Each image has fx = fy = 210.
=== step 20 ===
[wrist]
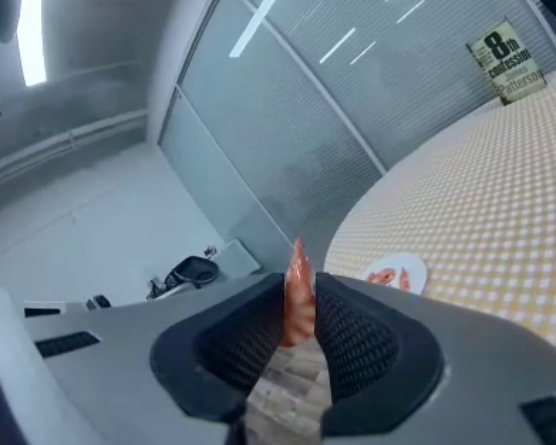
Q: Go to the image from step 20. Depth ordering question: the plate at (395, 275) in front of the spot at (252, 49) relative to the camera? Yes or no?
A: yes
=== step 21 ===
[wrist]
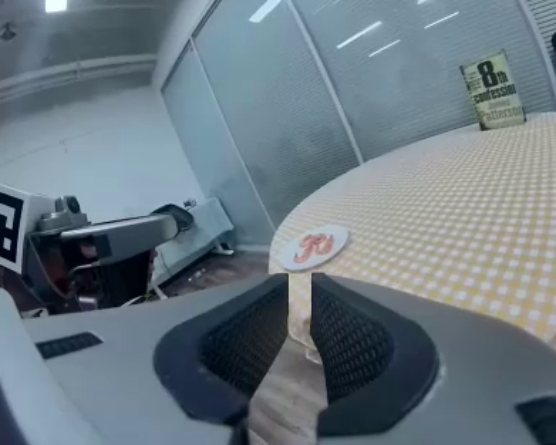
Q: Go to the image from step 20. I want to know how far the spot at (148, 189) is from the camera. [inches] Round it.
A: 96 inches
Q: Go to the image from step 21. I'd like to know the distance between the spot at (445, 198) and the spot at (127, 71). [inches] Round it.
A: 125 inches
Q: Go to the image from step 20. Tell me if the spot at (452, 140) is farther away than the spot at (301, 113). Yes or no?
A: no
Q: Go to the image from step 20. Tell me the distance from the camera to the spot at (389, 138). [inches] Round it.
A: 38 inches
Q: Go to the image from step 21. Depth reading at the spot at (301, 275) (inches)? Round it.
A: 15 inches
